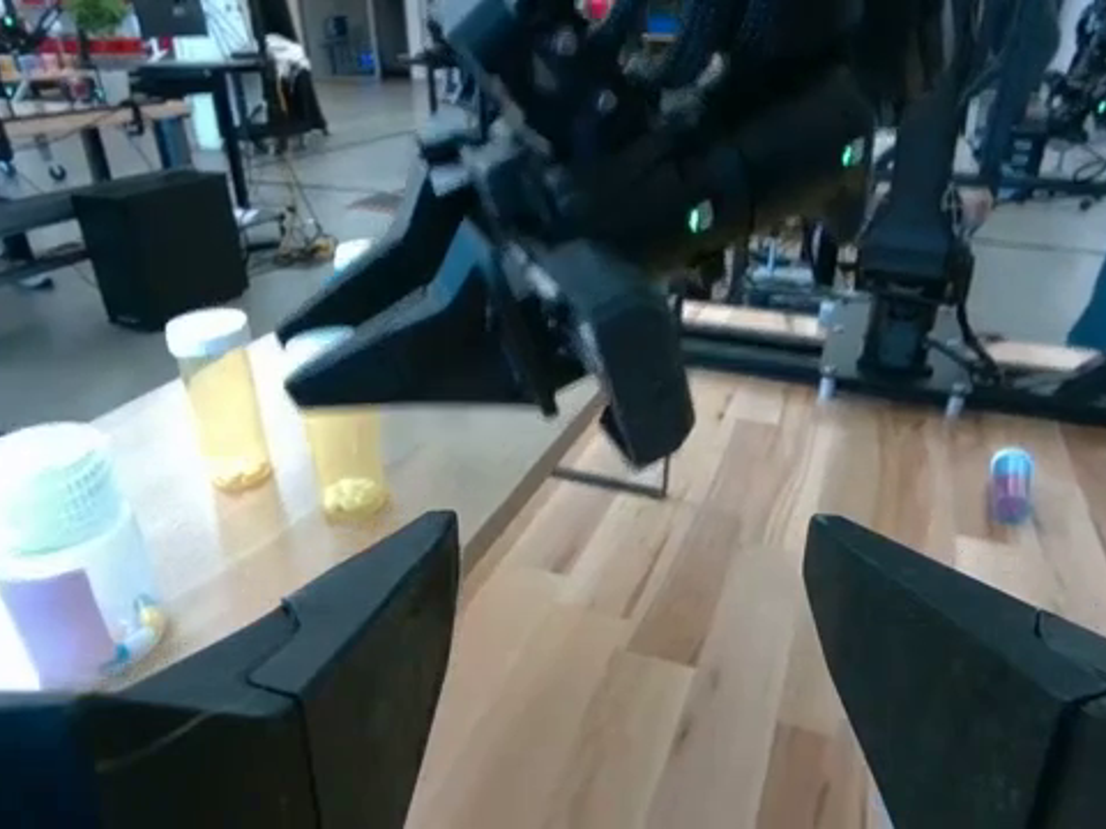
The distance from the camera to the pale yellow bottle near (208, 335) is 25.7 centimeters.
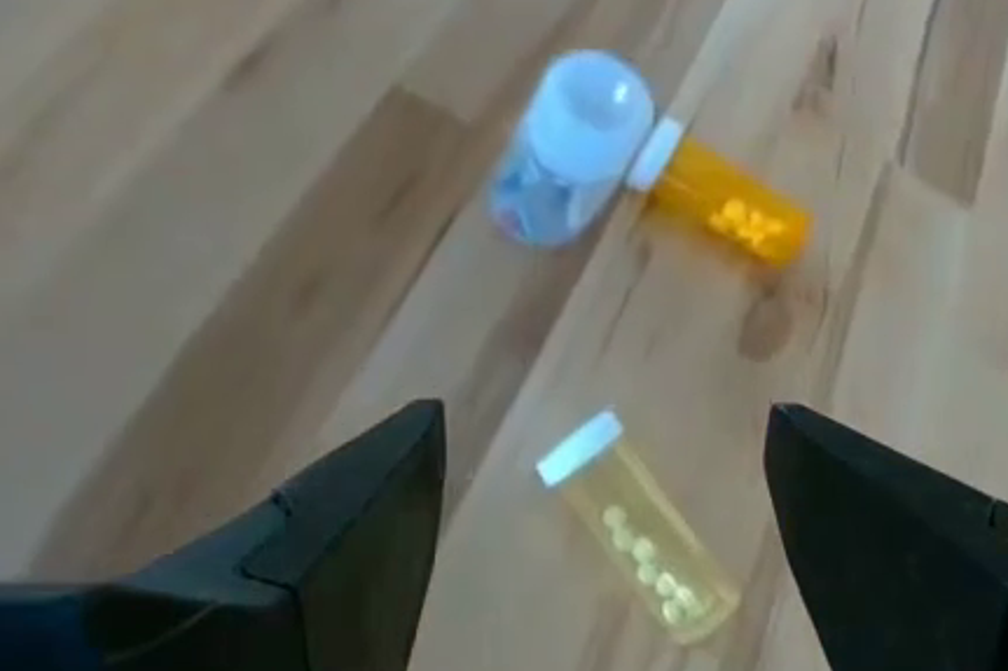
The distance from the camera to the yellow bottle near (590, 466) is 22.7 centimeters.
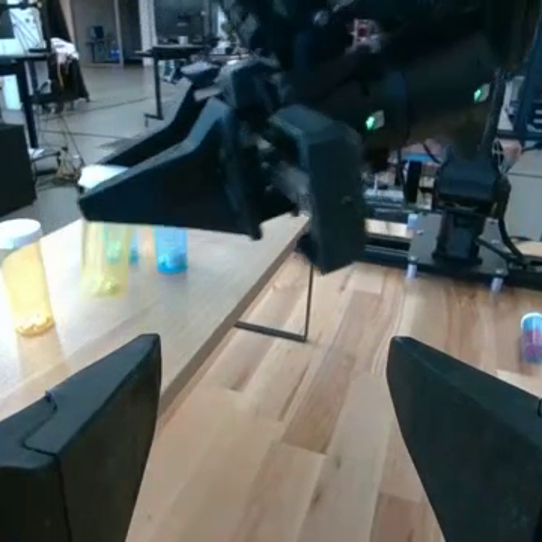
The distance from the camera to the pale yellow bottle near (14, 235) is 26.1 centimeters.
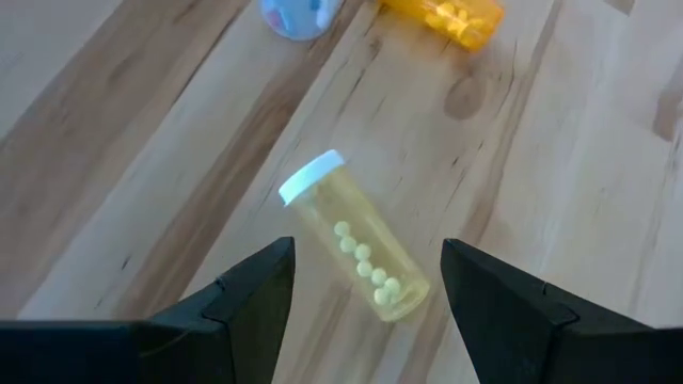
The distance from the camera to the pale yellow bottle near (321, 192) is 13.1 centimeters.
